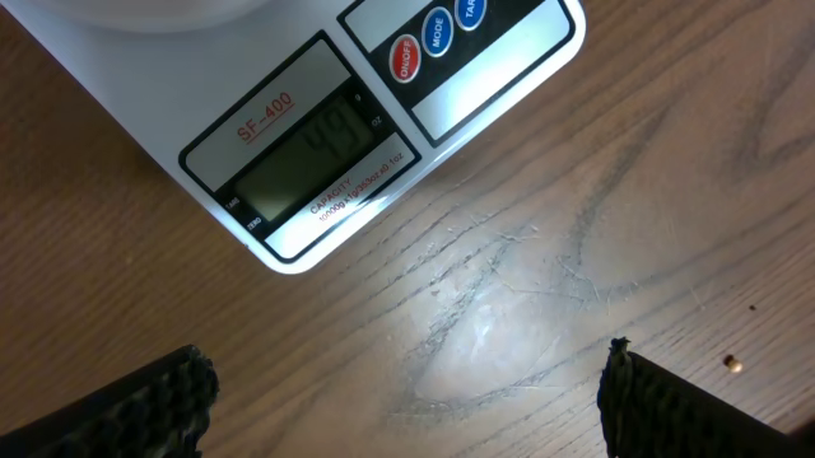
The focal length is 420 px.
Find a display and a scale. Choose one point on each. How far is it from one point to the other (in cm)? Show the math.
Display: at (326, 145), depth ≈ 14.9 cm
Scale: at (296, 107), depth ≈ 14.3 cm
Gap across the image ≈ 1.5 cm
Depth gap = 14.9 − 14.3 = 0.6 cm
Distance = √(gap across the image² + depth gap²) = √(1.5² + 0.6²) = 1.6 cm
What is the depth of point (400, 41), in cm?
14.2
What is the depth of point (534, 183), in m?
0.179
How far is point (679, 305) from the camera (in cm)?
20.0
